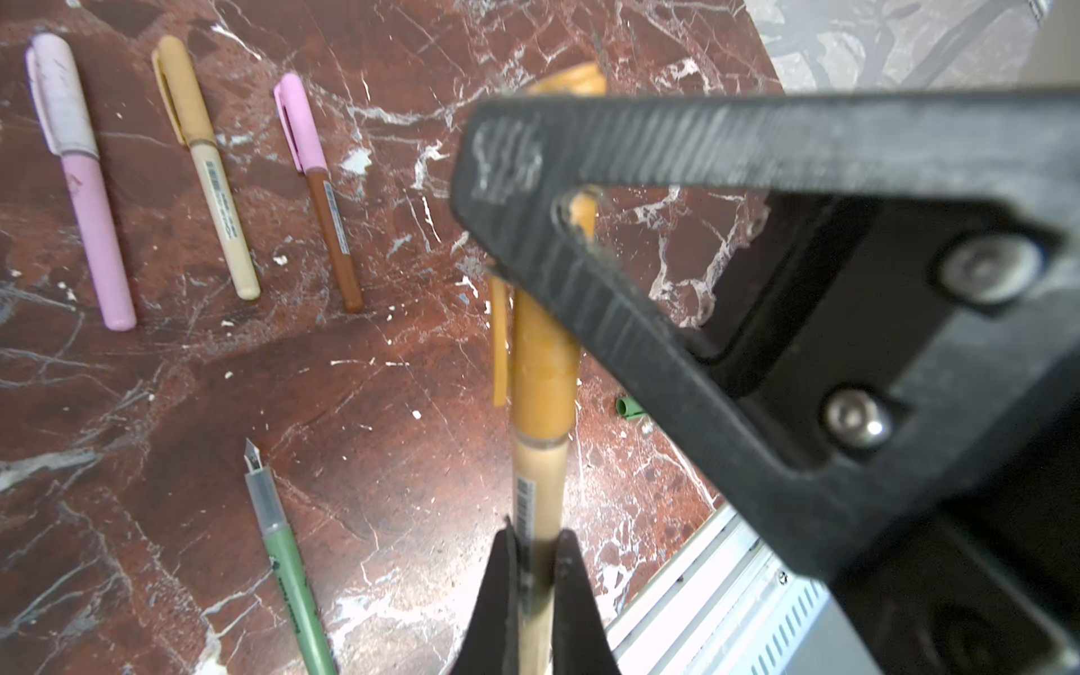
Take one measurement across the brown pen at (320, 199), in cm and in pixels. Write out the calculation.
Real size ≈ 14.0 cm
Edge pixels: (283, 76), (355, 311)
Apparent size = √((355 - 283)² + (311 - 76)²) = 246 px
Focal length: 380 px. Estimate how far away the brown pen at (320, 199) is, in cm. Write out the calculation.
Depth = focal length × real size / apparent size = 380 × 14.0 / 246 = 21.6 cm
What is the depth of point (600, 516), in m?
0.274
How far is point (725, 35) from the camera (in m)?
0.473
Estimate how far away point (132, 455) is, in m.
0.177
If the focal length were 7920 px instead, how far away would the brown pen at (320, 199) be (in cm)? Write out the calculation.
Depth = focal length × real size / apparent size = 7920 × 14.0 / 246 = 450.7 cm
